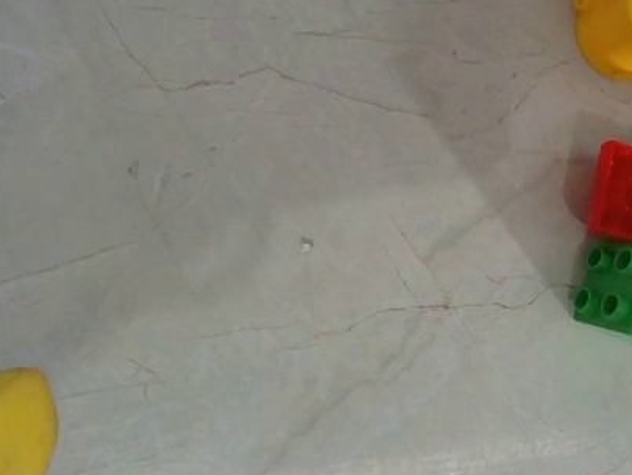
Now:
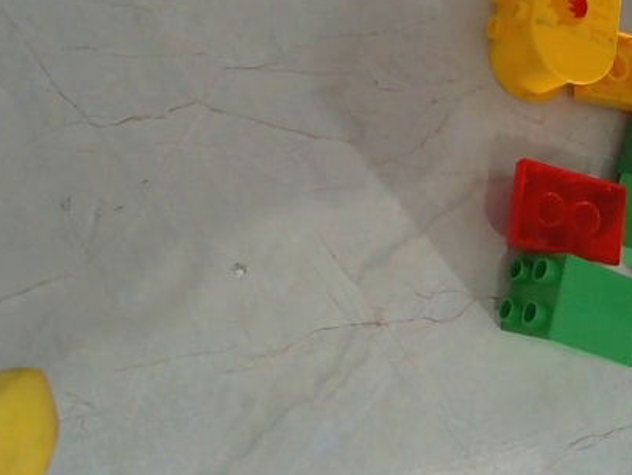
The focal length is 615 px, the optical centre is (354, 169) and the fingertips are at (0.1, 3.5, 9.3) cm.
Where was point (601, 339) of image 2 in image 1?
out of view
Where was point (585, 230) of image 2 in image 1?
out of view
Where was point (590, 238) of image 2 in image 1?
out of view
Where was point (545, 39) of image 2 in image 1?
out of view
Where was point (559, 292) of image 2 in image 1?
out of view
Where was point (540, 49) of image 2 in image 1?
out of view
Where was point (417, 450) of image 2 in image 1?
[481, 439]
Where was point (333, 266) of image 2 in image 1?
[401, 245]
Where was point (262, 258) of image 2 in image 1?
[330, 233]
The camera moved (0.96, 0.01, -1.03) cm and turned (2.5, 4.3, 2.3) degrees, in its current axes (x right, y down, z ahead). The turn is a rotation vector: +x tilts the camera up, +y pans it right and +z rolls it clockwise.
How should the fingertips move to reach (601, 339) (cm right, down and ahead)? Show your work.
Same point in image 1: out of view, so can't triangulate
Depth ≈ 21.7 cm
Right of the camera = (x - centre x) * depth / focal length = (601 - 354) * 21.7 / 615 = 8.7 cm
Down from the camera = (y - centre y) * depth / focal length = (339 - 169) * 21.7 / 615 = 6.0 cm
Offset = (right, down, depth) - fingertips = (8.7, 6.0, 21.7) - (0.1, 3.5, 9.3) = (8.6, 2.5, 12.4) cm
Is that point where the fingertips would close? no
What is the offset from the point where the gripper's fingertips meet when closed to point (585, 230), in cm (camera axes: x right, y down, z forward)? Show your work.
Same point in image 1: out of view, so can't triangulate
Depth ≈ 23.4 cm
Right of the camera = (x - centre x) * depth / focal length = (585 - 354) * 23.4 / 615 = 8.8 cm
Down from the camera = (y - centre y) * depth / focal length = (230 - 169) * 23.4 / 615 = 2.3 cm
Offset = (right, down, depth) - fingertips = (8.8, 2.3, 23.4) - (0.1, 3.5, 9.3) = (8.7, -1.2, 14.1) cm
Is that point where the fingertips would close? no
